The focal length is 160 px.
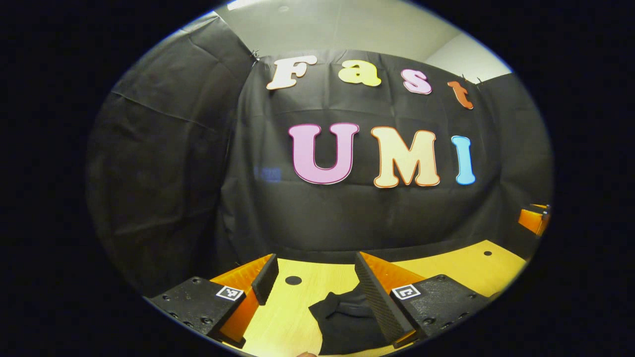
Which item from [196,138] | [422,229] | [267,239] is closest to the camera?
[196,138]

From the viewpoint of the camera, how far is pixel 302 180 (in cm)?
66.7

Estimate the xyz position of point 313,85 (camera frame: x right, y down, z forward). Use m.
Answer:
(-0.018, -0.553, 0.673)

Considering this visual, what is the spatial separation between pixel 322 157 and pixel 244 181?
40.0cm

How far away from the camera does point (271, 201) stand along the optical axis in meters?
0.697

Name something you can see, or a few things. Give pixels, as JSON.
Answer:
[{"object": "garment", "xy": [347, 318]}, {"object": "table", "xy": [467, 267]}]

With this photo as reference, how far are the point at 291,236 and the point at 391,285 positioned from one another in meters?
0.670

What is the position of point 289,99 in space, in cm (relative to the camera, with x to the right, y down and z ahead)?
(-14.1, -46.7, 69.5)

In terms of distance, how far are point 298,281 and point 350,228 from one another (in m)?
0.344

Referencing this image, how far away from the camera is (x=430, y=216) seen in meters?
0.570

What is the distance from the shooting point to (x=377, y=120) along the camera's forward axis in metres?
0.612

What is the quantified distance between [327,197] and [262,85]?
31.83 inches

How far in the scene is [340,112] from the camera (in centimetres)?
64.1

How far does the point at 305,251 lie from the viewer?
668mm

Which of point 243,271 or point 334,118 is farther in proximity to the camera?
point 334,118

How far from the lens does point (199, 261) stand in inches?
17.08

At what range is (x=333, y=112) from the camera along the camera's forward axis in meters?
0.647

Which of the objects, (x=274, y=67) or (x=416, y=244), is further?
(x=274, y=67)
